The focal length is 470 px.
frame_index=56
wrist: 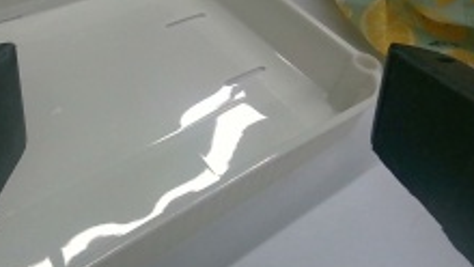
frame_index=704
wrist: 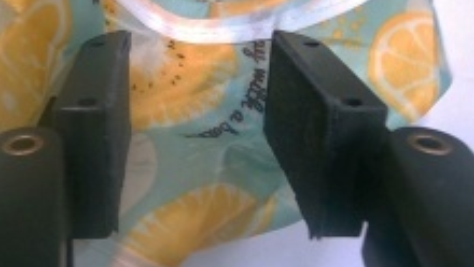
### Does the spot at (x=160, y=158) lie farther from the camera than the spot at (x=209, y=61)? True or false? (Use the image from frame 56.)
False

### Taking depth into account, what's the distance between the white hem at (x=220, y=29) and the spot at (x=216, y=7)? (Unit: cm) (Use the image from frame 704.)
0.6 centimetres

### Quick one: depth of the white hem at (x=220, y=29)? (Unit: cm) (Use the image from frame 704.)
10.3 centimetres

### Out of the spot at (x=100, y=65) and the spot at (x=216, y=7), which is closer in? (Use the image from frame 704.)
The spot at (x=100, y=65)

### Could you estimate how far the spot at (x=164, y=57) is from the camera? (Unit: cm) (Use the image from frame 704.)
10.2 centimetres

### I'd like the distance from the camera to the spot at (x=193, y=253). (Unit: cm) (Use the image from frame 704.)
10.9 centimetres

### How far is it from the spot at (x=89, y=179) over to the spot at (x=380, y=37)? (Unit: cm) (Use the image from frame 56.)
22.6 centimetres

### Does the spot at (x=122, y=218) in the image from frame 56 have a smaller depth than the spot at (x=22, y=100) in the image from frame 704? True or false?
False

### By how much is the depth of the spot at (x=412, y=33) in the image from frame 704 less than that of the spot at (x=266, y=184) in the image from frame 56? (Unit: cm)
13.8 centimetres

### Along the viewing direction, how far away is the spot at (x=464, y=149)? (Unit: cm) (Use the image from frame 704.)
7.8 centimetres

